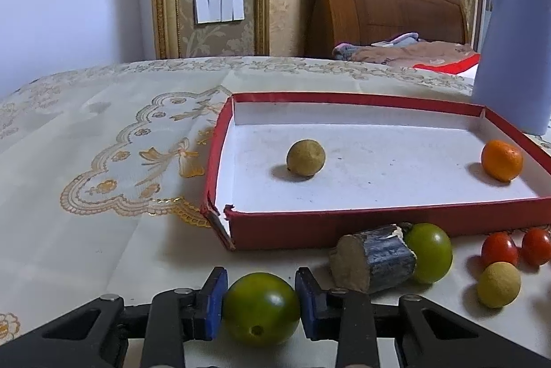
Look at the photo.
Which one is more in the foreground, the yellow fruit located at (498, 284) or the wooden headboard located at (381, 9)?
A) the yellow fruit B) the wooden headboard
A
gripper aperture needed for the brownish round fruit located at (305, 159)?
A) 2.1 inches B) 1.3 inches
B
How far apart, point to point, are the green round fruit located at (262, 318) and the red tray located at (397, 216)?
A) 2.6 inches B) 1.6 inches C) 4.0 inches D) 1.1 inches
C
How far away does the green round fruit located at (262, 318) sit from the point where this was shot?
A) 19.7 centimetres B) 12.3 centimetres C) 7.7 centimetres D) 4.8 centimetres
B
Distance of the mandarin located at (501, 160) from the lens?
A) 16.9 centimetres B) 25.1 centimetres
B
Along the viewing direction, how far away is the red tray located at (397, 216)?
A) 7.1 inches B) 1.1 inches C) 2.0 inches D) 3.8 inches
A
